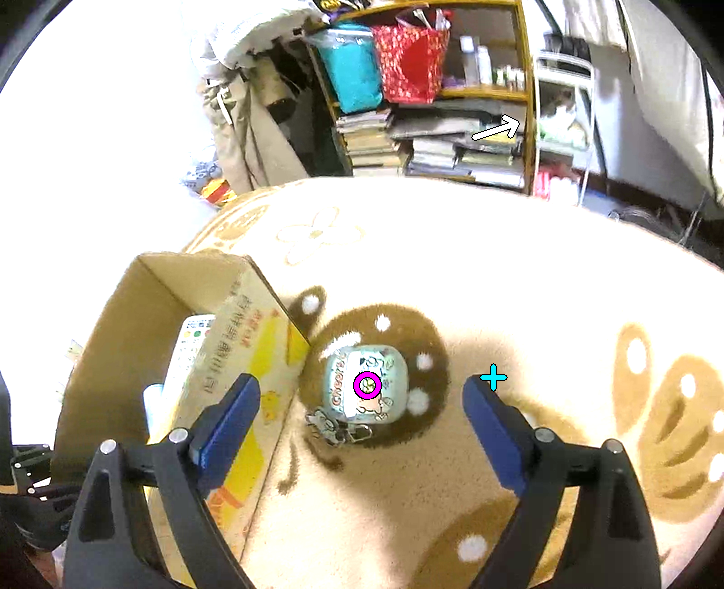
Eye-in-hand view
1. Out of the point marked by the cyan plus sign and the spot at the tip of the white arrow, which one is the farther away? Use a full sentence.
Checking the point marked by the cyan plus sign against the spot at the tip of the white arrow, the farther from the camera turns out to be the spot at the tip of the white arrow.
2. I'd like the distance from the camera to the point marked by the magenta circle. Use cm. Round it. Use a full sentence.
The distance between the lens and the point marked by the magenta circle is 17 cm.
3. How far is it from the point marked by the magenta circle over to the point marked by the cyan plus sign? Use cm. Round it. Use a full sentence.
A straight line from the point marked by the magenta circle to the point marked by the cyan plus sign would be 9 cm long.
